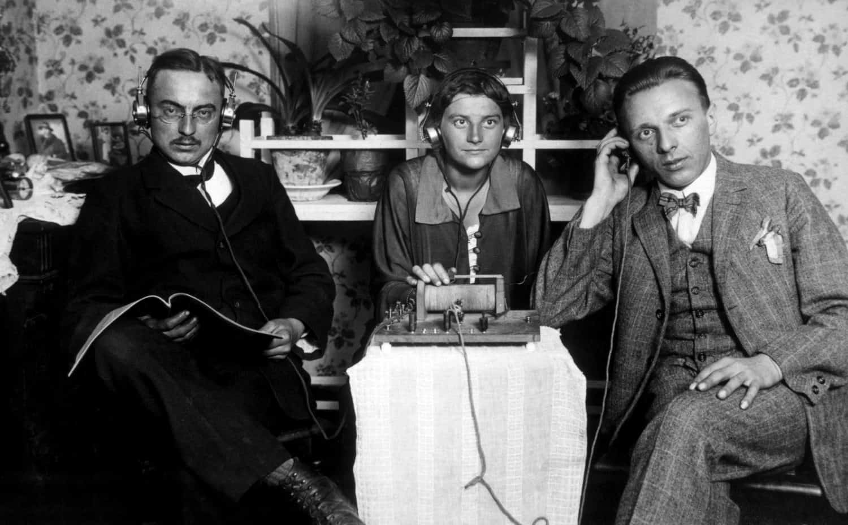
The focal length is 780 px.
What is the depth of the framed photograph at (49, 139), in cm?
356.1
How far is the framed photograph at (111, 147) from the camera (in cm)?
371.7
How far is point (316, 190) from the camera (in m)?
3.211
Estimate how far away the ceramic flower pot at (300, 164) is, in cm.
320.1
